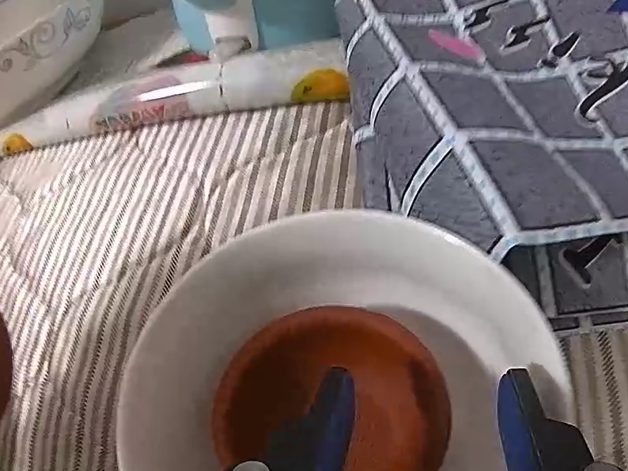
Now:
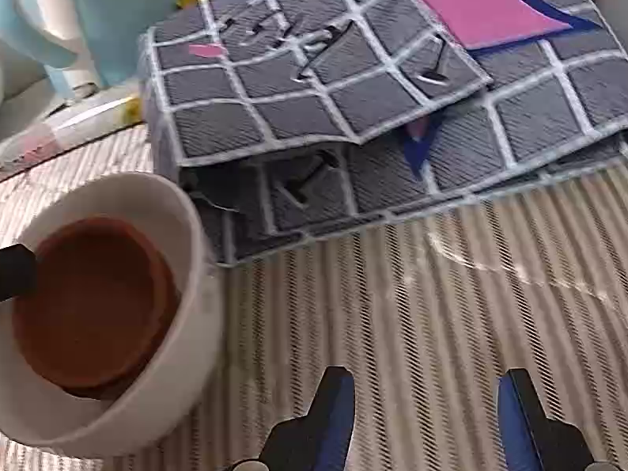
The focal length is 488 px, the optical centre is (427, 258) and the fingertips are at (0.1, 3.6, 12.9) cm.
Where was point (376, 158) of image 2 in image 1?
out of view
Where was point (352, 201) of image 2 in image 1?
out of view
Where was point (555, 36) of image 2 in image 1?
out of view
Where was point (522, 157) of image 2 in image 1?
out of view
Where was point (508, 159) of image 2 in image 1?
out of view
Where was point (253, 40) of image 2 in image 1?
[515, 49]
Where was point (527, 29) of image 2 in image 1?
out of view
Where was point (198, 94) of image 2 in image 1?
[486, 118]
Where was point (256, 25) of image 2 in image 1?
[518, 29]
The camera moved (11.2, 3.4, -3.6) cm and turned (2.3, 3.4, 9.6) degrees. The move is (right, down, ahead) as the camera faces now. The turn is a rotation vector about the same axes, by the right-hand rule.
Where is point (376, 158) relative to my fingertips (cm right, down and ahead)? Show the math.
Match in image 1: out of view, so can't triangulate
Depth by eye ≈ 23.5 cm
Right of the camera = (x - centre x) * depth / focal length = (376 - 427) * 23.5 / 488 = -2.5 cm
Down from the camera = (y - centre y) * depth / focal length = (158 - 258) * 23.5 / 488 = -4.8 cm
Offset = (right, down, depth) - fingertips = (-2.5, -4.8, 23.5) - (0.1, 3.6, 12.9) = (-2.6, -8.4, 10.6) cm
Would closing now pinch that exact spot? no
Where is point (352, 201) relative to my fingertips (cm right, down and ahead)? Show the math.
Match in image 1: out of view, so can't triangulate
Depth by eye ≈ 22.9 cm
Right of the camera = (x - centre x) * depth / focal length = (352 - 427) * 22.9 / 488 = -3.5 cm
Down from the camera = (y - centre y) * depth / focal length = (201 - 258) * 22.9 / 488 = -2.7 cm
Offset = (right, down, depth) - fingertips = (-3.5, -2.7, 22.9) - (0.1, 3.6, 12.9) = (-3.6, -6.3, 10.0) cm
Would closing now pinch that exact spot? no
